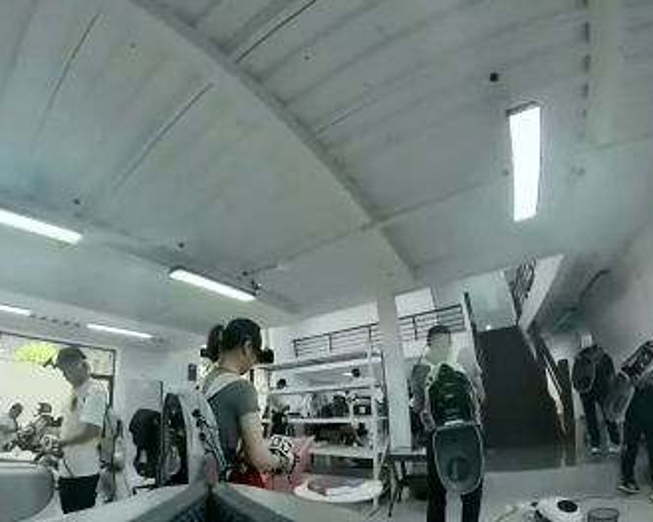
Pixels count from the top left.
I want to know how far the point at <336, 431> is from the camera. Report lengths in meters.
4.416 meters.
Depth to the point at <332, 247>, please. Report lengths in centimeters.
348.7 centimeters.
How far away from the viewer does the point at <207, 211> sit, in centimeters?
276.1 centimeters.
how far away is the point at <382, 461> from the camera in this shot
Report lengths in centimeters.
343.7 centimeters.
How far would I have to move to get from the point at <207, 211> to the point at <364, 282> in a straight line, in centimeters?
277.5 centimeters.
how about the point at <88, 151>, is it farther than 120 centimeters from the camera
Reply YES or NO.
YES.
